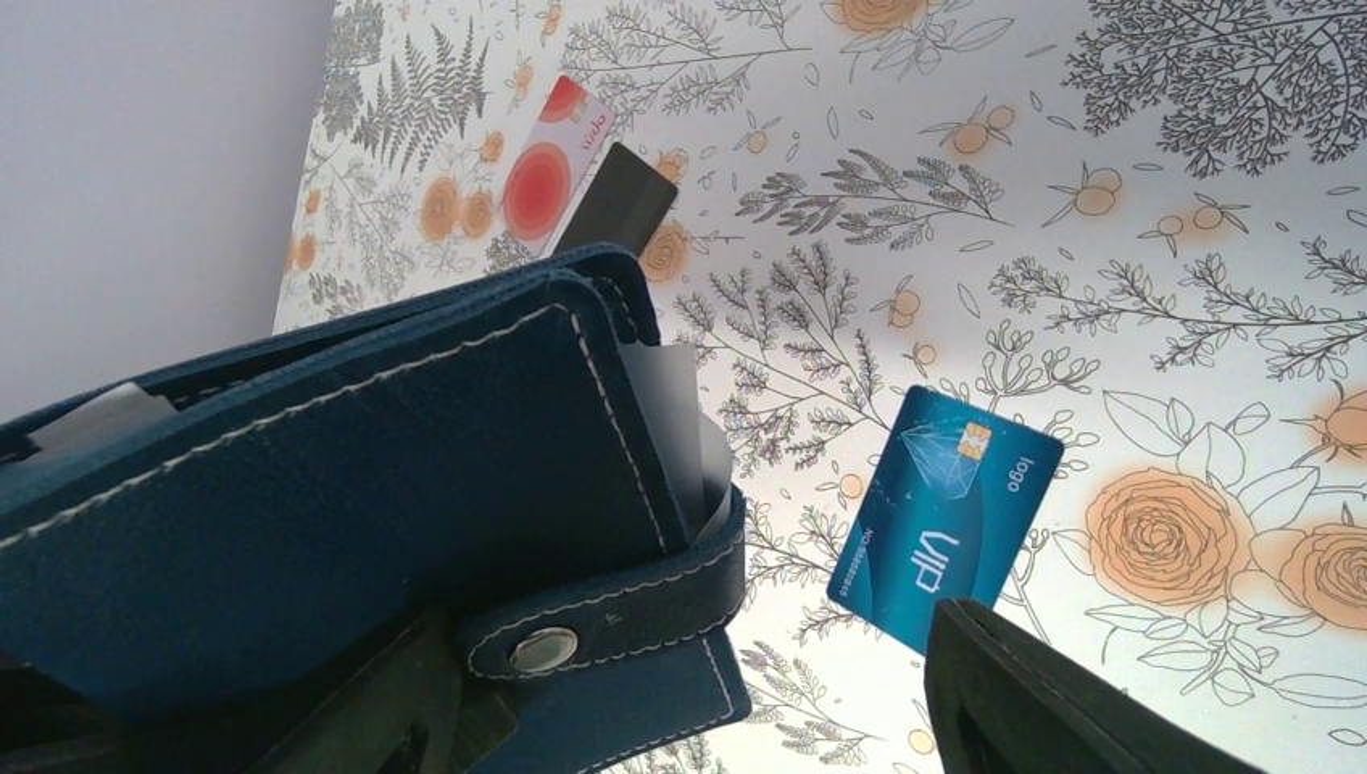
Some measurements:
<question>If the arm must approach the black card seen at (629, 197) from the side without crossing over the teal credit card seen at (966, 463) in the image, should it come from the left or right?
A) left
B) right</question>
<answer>A</answer>
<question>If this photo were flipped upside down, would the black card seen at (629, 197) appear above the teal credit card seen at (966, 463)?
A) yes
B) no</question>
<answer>B</answer>
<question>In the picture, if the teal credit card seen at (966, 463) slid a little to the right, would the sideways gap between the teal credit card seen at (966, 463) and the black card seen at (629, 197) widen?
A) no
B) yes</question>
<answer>B</answer>
